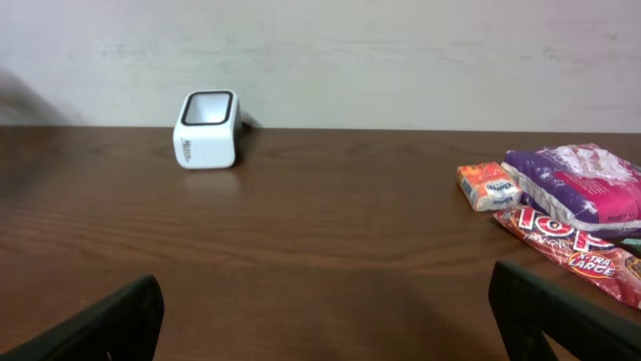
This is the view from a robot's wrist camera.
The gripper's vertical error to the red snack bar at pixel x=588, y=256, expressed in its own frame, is 121 mm down.
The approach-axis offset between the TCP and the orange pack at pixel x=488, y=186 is 279 mm.
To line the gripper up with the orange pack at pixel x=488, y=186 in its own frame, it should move 202 mm right and 97 mm down.
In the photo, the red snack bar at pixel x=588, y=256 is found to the right of the gripper.
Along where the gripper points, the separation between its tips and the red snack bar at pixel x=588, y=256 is 176 mm.
